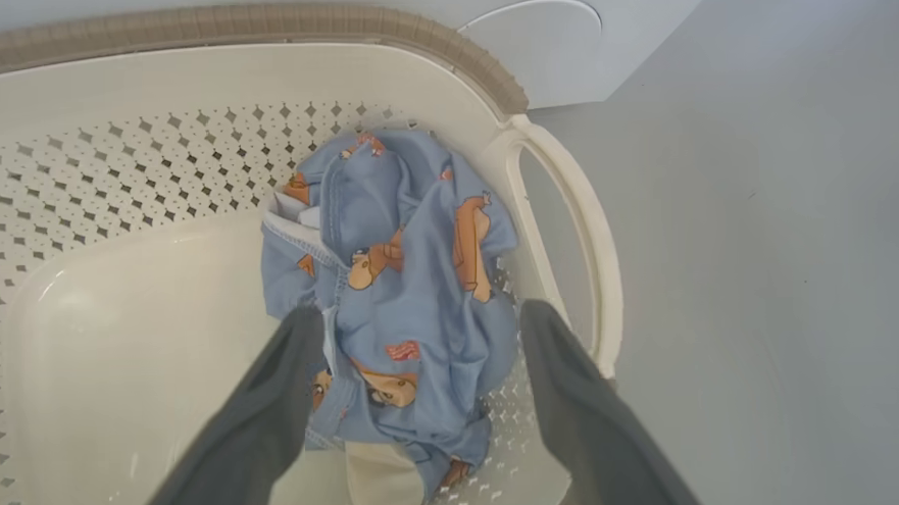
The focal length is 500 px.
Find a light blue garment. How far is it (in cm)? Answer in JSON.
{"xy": [415, 329], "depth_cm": 20.7}
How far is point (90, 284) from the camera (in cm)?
29.8
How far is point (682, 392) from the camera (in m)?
0.33
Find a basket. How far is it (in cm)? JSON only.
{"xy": [39, 167], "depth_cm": 23.0}
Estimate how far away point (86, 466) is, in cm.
27.1
